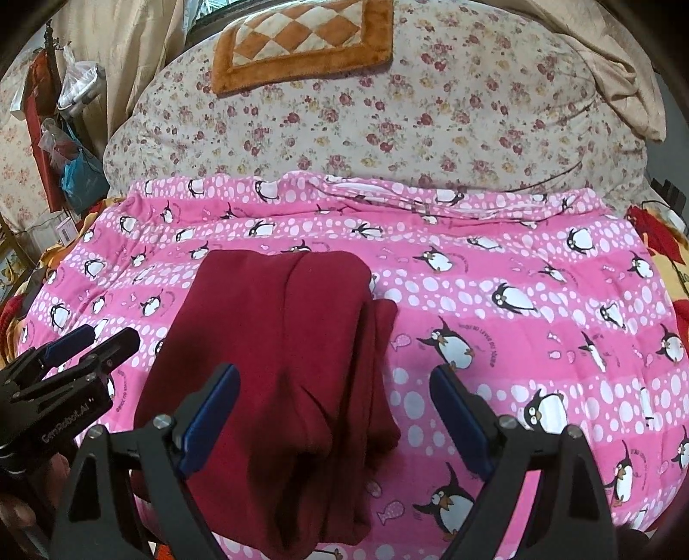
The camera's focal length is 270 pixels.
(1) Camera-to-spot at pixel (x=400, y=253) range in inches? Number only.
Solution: 13.6
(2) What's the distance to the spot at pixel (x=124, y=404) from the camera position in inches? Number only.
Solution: 8.3
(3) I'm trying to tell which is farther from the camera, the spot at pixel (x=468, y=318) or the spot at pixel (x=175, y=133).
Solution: spot at pixel (x=175, y=133)
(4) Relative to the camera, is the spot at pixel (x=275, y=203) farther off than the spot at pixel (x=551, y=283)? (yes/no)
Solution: Yes
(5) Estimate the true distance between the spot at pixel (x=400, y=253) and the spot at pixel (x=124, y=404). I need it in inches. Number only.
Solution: 15.7
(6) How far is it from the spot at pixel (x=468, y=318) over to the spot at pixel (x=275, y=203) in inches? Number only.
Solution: 14.7
